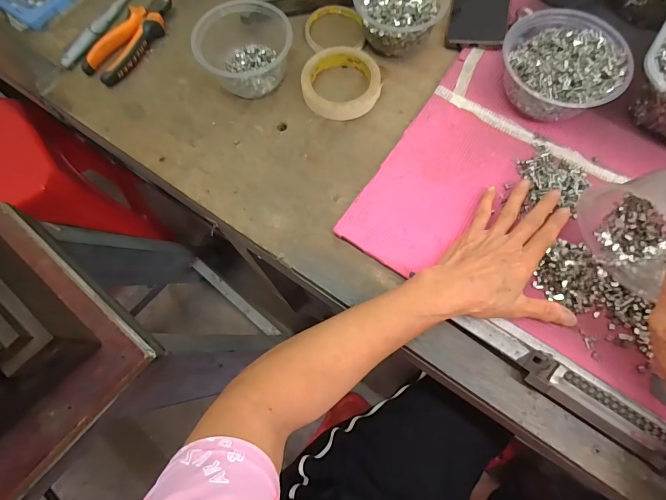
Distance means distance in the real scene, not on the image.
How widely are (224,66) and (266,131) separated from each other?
0.105 m

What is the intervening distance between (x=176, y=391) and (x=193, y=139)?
0.361 m

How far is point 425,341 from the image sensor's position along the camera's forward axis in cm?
38.6

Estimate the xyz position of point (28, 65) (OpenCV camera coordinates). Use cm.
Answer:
(-39.6, -24.0, 49.6)

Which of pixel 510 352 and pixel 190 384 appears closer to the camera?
pixel 510 352

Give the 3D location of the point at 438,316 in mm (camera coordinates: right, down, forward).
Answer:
(95, 60, 339)

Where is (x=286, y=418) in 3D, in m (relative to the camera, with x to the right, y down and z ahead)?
(-0.039, 0.142, 0.322)

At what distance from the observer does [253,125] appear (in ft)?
1.540

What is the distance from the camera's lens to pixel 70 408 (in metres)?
0.410

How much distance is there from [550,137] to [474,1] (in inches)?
13.46

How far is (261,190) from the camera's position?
1.453 feet

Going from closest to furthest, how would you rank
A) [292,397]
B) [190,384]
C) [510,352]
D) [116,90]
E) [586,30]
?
[292,397]
[510,352]
[586,30]
[116,90]
[190,384]

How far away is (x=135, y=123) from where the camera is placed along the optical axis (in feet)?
1.546

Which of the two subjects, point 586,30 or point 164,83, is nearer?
point 586,30

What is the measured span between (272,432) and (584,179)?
1.357 feet

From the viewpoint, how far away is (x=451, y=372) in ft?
1.230

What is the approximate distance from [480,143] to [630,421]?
1.032ft

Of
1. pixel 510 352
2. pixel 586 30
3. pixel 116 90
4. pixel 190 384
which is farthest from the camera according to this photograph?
pixel 190 384

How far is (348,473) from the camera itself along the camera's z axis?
0.459 metres

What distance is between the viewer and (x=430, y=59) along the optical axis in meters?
0.492

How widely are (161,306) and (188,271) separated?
16.9 centimetres

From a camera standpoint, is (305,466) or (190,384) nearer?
(305,466)

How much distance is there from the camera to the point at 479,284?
350 millimetres
